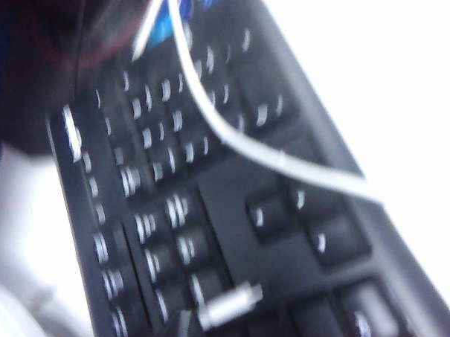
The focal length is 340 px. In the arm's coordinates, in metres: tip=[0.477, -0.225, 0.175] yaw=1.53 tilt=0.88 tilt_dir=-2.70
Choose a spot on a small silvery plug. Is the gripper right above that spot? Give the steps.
Small silvery plug: pixel (230, 304)
Going straight down, the gripper lands at: (257, 299)
Gap right in the image ≈ -0.011 m
Gap up in the image ≈ -0.002 m
Image right, in the arm's axes = (cos(yaw), sin(yaw)) = (cos(1.53), sin(1.53)) = (0.041, 0.999)
Image up, in the arm's axes = (-sin(yaw), cos(yaw)) = (-0.999, 0.041)
Move = gap right × image right + gap up × image up = -0.011 × (0.041, 0.999) + (-0.002) × (-0.999, 0.041) = (0.002, -0.011) m
Goal = tip + move = (0.477, -0.225) + (0.002, -0.011) = (0.479, -0.236) m
Length of the move = √(0.002² + (-0.011)²) = 0.011 m
Lined up (within 0.02 m)? 0.011 < 0.02, so yes
